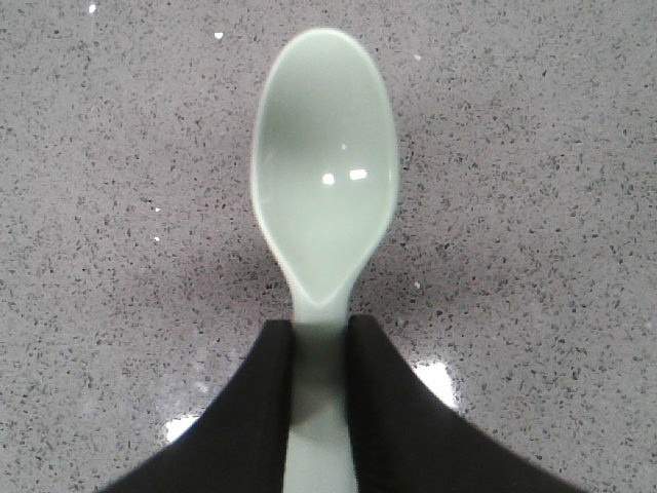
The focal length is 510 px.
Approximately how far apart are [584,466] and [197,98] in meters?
0.285

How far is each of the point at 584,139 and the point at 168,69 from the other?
239mm

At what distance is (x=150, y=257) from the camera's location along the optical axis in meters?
0.281

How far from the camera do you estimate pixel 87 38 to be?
302mm

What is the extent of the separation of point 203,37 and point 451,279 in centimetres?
19.8

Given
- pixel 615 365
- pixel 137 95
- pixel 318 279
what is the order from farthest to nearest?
pixel 137 95
pixel 615 365
pixel 318 279

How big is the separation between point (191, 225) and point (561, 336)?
20.7cm

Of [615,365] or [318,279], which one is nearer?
[318,279]

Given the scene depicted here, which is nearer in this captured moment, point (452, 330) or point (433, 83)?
point (452, 330)

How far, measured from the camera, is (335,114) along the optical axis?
0.114m

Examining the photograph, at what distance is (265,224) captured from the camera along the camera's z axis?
0.121m

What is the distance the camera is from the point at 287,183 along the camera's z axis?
0.118m

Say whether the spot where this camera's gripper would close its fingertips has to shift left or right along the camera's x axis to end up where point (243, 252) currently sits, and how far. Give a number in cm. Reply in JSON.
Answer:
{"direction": "left", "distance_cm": 4.0}

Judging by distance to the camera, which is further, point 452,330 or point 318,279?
point 452,330

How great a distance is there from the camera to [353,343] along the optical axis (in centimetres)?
10.4

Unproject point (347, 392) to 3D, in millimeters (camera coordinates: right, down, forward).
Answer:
(7, 37, 113)

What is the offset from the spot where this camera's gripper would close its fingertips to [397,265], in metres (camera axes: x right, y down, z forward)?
(0.044, -0.008, 0.158)

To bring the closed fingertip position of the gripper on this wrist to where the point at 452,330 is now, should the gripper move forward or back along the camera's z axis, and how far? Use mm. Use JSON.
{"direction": "forward", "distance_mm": 152}

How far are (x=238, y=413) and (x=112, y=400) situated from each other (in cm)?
22.4

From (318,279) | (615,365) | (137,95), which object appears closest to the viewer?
(318,279)

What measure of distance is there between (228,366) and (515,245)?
0.550ft

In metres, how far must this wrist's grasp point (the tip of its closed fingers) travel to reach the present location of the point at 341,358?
0.010

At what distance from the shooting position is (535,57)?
0.963 ft

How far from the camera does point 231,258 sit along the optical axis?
28.0 centimetres

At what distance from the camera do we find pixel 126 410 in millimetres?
270

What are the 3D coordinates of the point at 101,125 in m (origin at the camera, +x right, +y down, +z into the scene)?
(-0.123, -0.056, 0.293)

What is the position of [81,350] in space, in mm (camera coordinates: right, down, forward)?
(-125, 68, 275)
